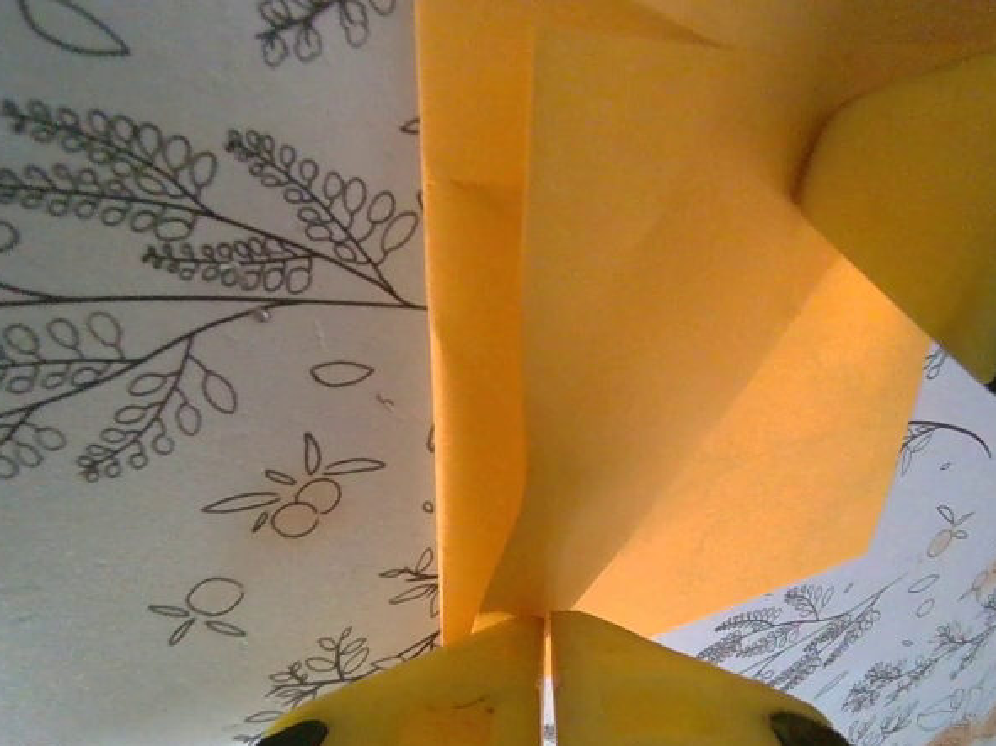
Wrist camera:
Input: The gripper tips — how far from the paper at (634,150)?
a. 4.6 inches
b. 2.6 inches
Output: b
